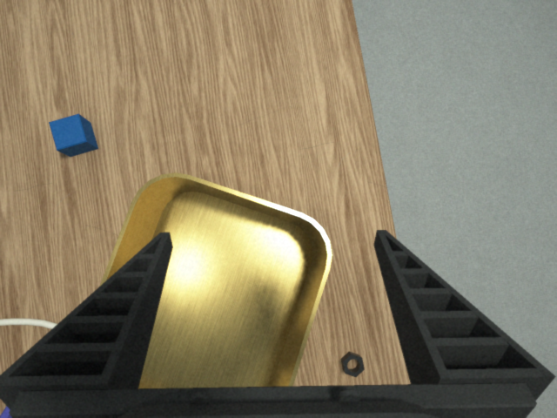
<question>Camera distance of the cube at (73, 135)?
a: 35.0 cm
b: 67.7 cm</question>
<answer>a: 35.0 cm</answer>
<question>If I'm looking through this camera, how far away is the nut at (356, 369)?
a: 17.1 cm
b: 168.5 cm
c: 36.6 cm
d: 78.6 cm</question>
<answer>c: 36.6 cm</answer>
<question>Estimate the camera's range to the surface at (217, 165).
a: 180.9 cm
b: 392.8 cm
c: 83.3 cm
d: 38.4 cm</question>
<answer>d: 38.4 cm</answer>
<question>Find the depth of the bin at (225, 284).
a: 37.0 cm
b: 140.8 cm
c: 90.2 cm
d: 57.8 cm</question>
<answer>a: 37.0 cm</answer>
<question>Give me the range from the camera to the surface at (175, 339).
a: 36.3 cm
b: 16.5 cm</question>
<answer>a: 36.3 cm</answer>
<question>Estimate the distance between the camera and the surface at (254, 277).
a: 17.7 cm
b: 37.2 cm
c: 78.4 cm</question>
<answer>b: 37.2 cm</answer>
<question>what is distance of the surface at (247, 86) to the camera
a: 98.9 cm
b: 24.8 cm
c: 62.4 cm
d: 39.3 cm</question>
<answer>d: 39.3 cm</answer>
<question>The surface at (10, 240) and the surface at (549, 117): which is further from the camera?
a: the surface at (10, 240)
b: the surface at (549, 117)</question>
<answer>b: the surface at (549, 117)</answer>
